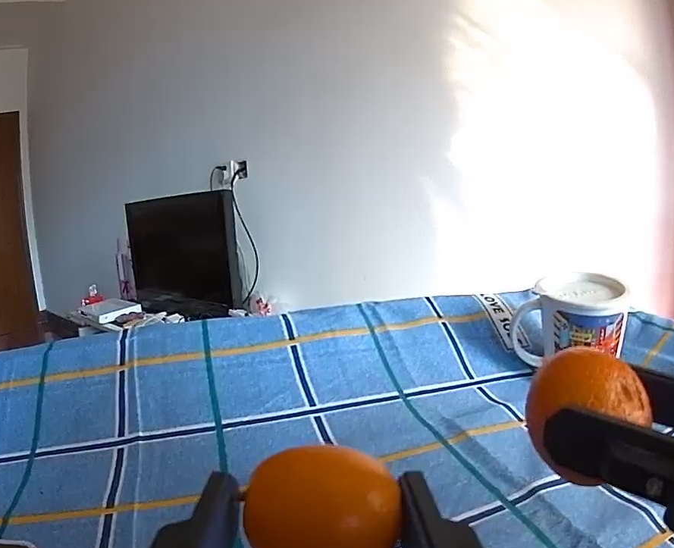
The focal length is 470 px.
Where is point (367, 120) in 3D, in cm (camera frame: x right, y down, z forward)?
(9.4, -47.4, 137.3)

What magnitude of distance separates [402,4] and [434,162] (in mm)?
503

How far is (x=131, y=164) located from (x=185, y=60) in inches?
27.83

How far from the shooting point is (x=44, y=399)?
1.077 ft

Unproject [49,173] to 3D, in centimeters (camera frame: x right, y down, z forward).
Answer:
(-231.1, -93.7, 323.9)

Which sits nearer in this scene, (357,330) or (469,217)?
(357,330)

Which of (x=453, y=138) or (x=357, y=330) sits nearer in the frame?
(x=357, y=330)

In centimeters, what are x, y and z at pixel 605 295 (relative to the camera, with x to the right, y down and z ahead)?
(25.4, 1.0, 38.8)

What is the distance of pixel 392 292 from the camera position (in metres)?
1.418

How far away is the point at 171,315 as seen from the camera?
74.91 inches

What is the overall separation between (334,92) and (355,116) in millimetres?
119

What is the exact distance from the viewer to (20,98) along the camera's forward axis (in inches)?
135.30

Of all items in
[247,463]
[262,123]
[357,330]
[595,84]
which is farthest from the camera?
[262,123]

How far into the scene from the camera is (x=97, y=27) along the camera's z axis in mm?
2400

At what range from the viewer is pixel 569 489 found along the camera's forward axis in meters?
0.242

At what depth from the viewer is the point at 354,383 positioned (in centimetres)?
39.2

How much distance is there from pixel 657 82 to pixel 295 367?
3.449ft

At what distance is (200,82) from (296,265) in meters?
0.941

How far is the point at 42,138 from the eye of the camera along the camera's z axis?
324.9 centimetres

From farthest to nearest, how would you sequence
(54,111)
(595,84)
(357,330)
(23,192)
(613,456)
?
(23,192) → (54,111) → (595,84) → (357,330) → (613,456)

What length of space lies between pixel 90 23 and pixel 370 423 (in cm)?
326.2

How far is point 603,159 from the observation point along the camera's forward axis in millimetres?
962

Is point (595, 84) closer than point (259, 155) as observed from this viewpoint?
Yes
